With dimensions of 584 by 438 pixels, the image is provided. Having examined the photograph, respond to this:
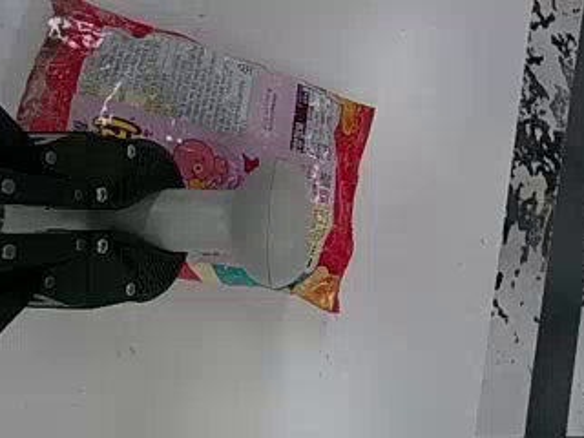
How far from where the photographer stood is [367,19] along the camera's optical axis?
37.6 cm

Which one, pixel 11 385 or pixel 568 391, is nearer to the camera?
pixel 11 385

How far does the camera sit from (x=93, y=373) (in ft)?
0.891

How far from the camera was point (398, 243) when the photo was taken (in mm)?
391

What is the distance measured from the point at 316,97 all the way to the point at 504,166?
28.6 centimetres

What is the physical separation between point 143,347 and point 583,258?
2.211 m

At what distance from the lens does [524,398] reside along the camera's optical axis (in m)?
1.671

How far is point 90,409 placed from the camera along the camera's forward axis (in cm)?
27.0

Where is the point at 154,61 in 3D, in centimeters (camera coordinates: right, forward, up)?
(-8.7, 25.3, 10.0)

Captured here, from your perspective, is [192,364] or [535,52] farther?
[535,52]

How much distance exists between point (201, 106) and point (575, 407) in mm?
2340

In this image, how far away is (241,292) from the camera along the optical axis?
1.045 ft

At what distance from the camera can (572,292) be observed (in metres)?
1.840

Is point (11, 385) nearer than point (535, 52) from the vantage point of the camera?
Yes

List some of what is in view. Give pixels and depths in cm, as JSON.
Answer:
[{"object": "bag", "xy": [166, 92], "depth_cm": 25.3}]

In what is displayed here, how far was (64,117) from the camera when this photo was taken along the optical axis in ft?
0.768

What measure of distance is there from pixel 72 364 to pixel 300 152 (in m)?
0.210

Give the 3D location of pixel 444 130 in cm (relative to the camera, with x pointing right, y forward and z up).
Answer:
(16.4, 42.0, 9.5)
